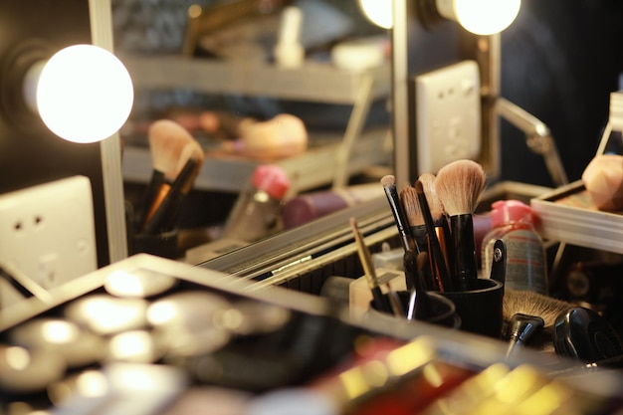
estimated width of the small cosmetic bottle @ x=517, y=247 = 0.06 metres
farther of the light switch plate @ x=448, y=115 and the black brush holder cup @ x=435, y=312 = the light switch plate
the light switch plate @ x=448, y=115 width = 0.08 metres
